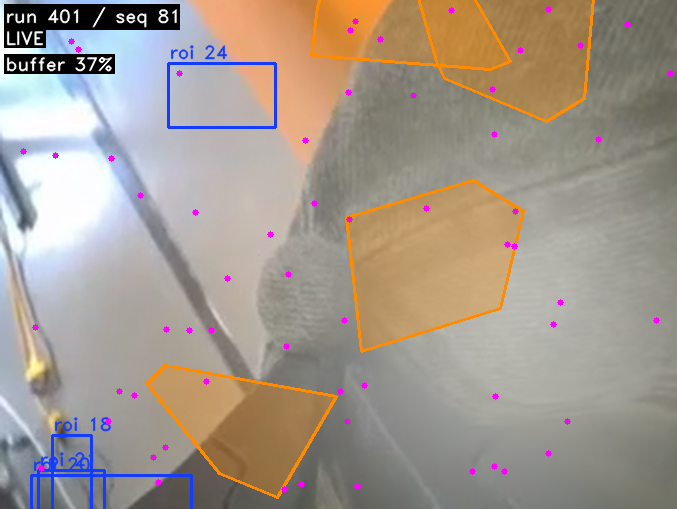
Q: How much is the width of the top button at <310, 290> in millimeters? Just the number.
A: 13
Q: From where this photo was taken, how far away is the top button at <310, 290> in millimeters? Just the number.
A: 99
